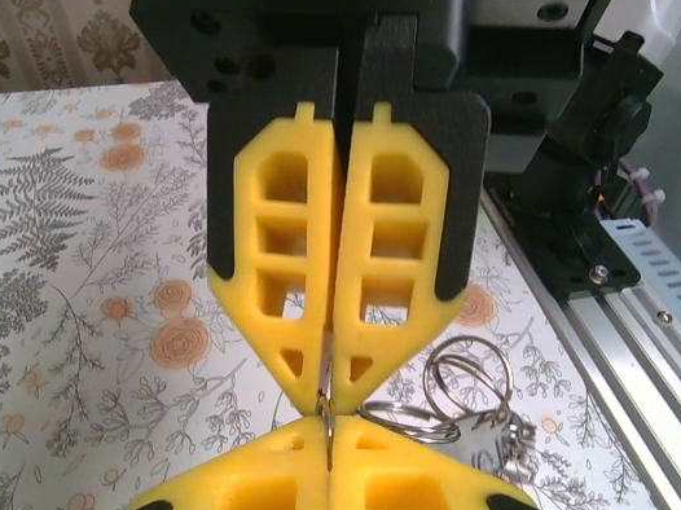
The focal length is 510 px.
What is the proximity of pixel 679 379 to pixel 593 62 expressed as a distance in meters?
0.212

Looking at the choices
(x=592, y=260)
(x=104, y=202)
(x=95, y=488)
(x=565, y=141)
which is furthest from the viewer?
(x=104, y=202)

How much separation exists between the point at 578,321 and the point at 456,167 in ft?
1.024

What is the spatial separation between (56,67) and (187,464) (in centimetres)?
50.4

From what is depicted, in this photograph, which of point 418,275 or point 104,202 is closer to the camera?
point 418,275

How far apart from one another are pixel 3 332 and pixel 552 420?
1.178ft

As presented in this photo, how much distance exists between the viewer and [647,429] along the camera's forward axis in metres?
0.311

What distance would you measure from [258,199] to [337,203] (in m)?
0.017

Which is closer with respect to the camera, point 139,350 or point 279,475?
point 279,475

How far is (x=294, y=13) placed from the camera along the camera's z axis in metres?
0.100

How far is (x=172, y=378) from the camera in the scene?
1.026 feet

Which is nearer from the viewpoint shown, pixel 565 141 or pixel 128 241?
pixel 565 141

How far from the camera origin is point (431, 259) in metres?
0.099

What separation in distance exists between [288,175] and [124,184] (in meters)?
0.374

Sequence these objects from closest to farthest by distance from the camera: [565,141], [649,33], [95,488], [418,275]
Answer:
1. [418,275]
2. [95,488]
3. [649,33]
4. [565,141]

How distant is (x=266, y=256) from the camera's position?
103 millimetres

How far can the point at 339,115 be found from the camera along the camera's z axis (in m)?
0.108

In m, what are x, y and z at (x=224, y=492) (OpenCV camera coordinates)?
(-0.016, 0.033, 0.069)

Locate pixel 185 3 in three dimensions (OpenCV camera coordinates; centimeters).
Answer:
(-3.2, -5.2, 10.2)

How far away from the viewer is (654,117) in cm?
54.8

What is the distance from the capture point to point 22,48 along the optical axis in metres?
0.544

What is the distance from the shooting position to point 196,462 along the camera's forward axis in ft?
0.915

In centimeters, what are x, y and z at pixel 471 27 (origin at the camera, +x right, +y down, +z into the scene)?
(3.0, -5.2, 11.6)
